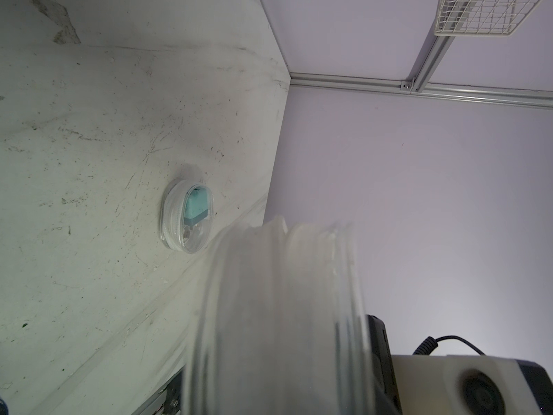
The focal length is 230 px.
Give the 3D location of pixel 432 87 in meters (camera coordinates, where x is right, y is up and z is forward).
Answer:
(0.460, 0.330, 0.653)

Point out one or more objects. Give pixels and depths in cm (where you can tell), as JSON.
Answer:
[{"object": "white coiled cable", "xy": [173, 215]}, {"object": "blue adapter", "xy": [196, 206], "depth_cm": 36.2}]

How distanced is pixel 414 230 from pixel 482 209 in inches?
7.38

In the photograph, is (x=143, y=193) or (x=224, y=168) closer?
(x=143, y=193)

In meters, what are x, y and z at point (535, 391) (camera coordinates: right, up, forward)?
(0.123, -0.082, 0.104)

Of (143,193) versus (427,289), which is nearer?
(143,193)

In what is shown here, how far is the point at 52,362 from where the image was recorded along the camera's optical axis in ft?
0.810

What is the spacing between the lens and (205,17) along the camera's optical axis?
349mm

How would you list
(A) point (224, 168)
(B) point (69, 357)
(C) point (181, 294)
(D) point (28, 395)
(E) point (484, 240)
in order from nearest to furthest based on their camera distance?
(D) point (28, 395)
(B) point (69, 357)
(C) point (181, 294)
(A) point (224, 168)
(E) point (484, 240)

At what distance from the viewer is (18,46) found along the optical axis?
7.16 inches

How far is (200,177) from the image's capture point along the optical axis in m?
0.412

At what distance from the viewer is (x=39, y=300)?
0.227 meters

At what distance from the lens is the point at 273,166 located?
0.743 metres

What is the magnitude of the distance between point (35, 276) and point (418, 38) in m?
0.750

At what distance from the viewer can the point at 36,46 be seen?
7.50 inches

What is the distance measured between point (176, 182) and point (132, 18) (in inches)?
7.31

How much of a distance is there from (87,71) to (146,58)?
71mm

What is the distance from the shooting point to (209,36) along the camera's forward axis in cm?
36.5
